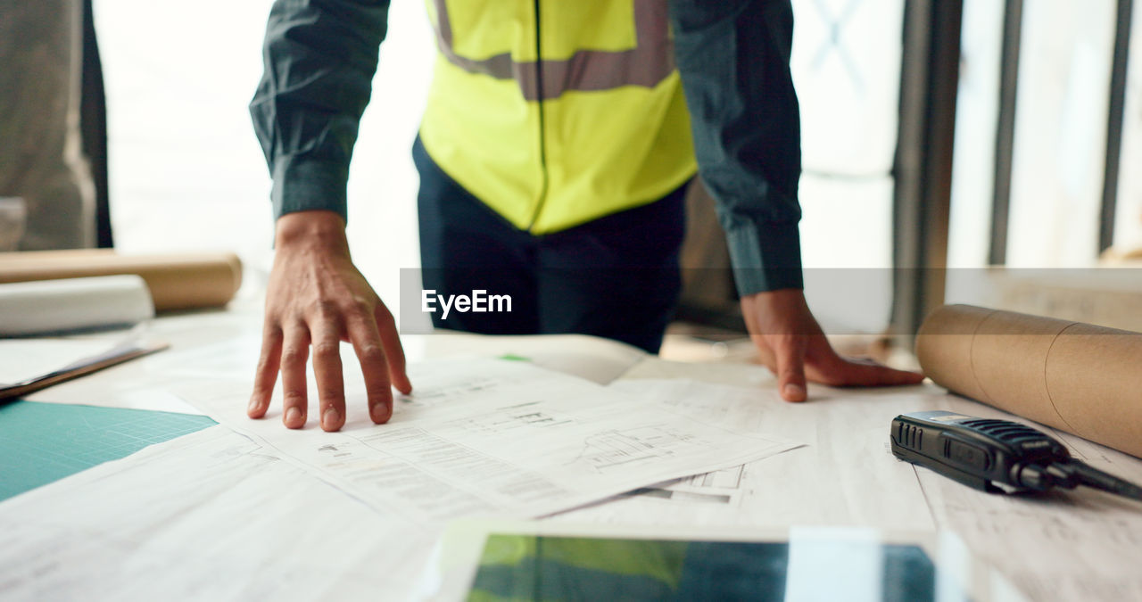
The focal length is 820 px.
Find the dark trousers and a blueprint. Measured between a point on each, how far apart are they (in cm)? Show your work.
Dark trousers: pixel (551, 267), depth ≈ 112.8 cm
Blueprint: pixel (497, 441), depth ≈ 56.3 cm
Gap across the image ≈ 14.6 cm
Depth gap = 112.8 - 56.3 = 56.5 cm
Distance = sqrt(gap across the image^2 + depth gap^2) = sqrt(14.6^2 + 56.5^2) = 58.4 cm
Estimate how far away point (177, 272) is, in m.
1.159
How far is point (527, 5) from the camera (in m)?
0.985
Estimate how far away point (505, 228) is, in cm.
112.7
